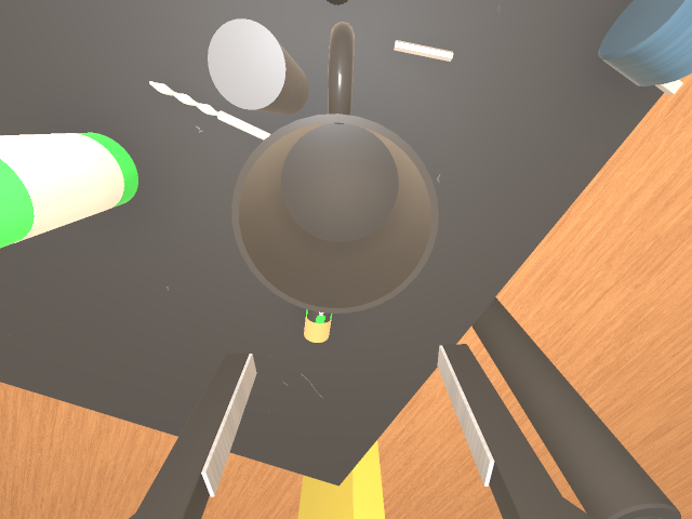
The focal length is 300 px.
So how far away from us is the bottle near (x=60, y=181) in this picture?
=> 0.15 m
So how far away from us is the plug near (x=652, y=43) in this picture?
=> 0.15 m
what is distance of the cylinder near (x=255, y=69) to the camera
=> 0.12 m
how far away is the spot at pixel (x=593, y=294) from the camera in this shot
=> 1.08 m
The mug near (x=335, y=204) further away than the spot at pixel (x=267, y=194)? Yes or no?
=> Yes
